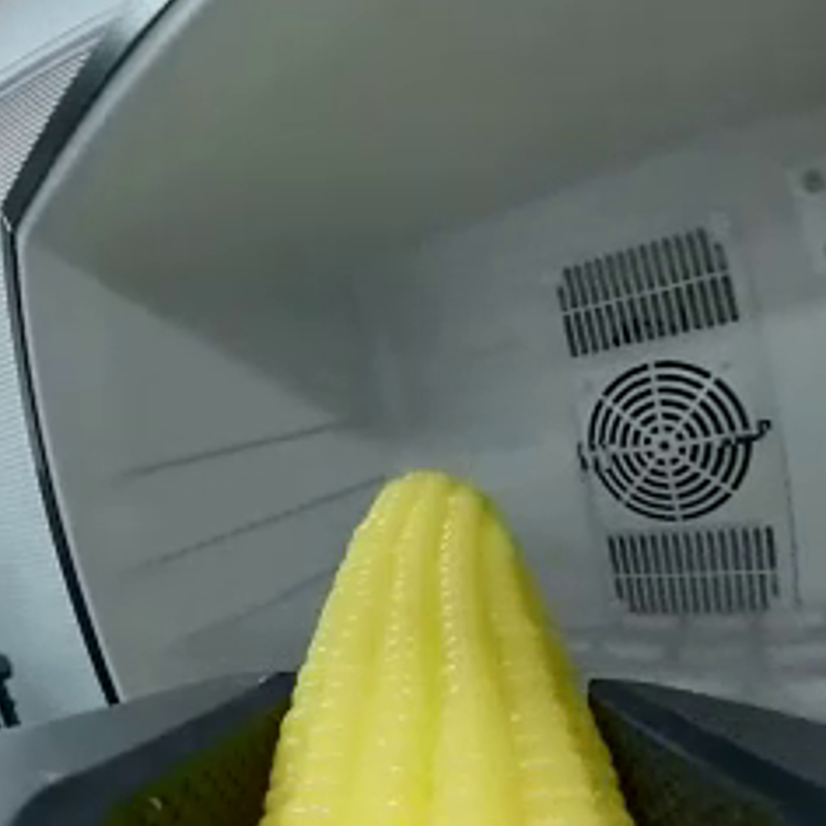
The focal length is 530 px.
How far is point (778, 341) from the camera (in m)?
0.208
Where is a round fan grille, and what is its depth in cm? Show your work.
Pixel: (670, 432)
Opposite edges: (612, 381), (726, 495)
Span in pixels = √((726 - 612)² + (495 - 381)²) = 161 px
Actual span ≈ 7.7 cm
Distance = focal length × actual span / span in pixels = 530 × 7.7 / 161 = 25.3 cm
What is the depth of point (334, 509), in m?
0.296
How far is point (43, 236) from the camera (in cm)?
17.4
